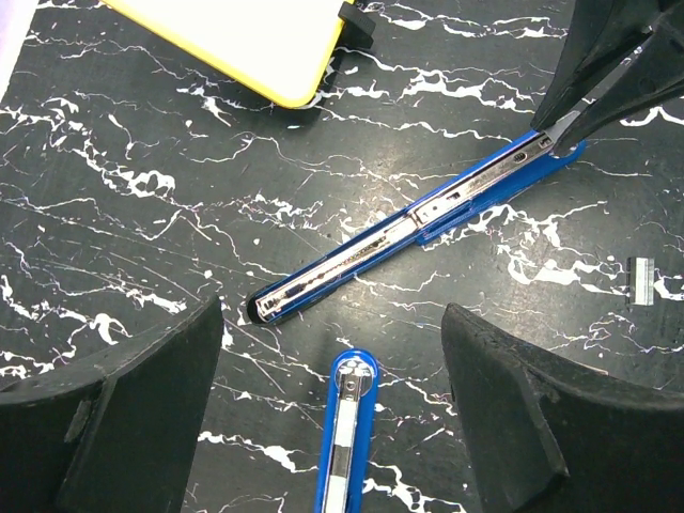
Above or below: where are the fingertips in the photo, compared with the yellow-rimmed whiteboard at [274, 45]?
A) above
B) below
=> B)
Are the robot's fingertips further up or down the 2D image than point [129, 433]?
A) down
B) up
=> B)
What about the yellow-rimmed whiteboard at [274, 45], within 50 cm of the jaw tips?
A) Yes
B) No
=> A)
